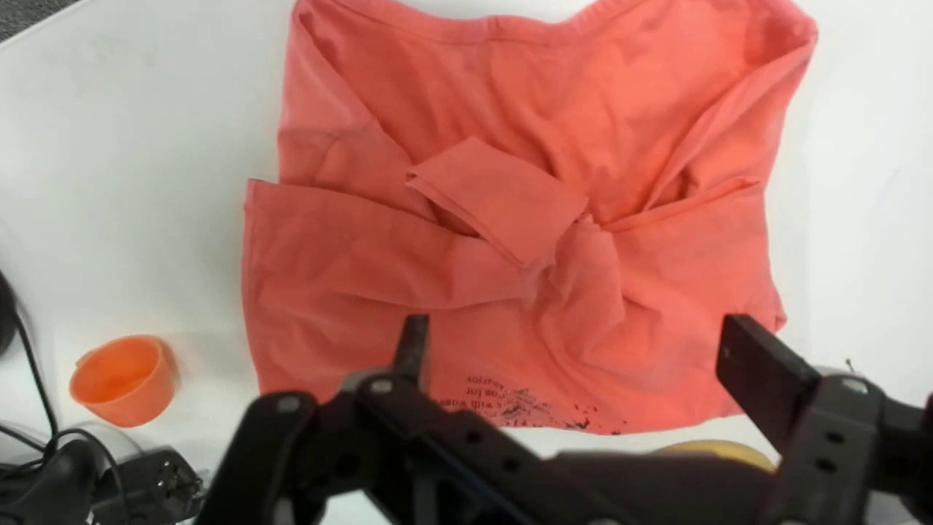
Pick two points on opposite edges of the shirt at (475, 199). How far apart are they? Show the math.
Physical size ~ 31.2 cm
Edges: (251, 182), (765, 222)
Size in the image = sqrt((765 - 251)**2 + (222 - 182)**2) = 516 px
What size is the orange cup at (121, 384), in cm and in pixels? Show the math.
Physical size ~ 6.3 cm
Edges: (115, 340), (127, 427)
Size in the image = sqrt((127 - 115)**2 + (427 - 340)**2) = 88 px
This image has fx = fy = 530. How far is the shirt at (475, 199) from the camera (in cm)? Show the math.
Distance from the camera = focal length * physical size / size in the image = 530 * 31.2 / 516 = 32.0 cm
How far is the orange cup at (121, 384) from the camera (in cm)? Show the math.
Distance from the camera = focal length * physical size / size in the image = 530 * 6.3 / 88 = 37.9 cm
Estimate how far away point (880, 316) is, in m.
0.407
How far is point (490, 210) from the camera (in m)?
0.311
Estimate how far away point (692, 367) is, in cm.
35.4
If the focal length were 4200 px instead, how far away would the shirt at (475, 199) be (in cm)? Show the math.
Distance from the camera = focal length * physical size / size in the image = 4200 * 31.2 / 516 = 254.0 cm
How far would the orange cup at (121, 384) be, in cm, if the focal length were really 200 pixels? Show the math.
Distance from the camera = focal length * physical size / size in the image = 200 * 6.3 / 88 = 14.3 cm
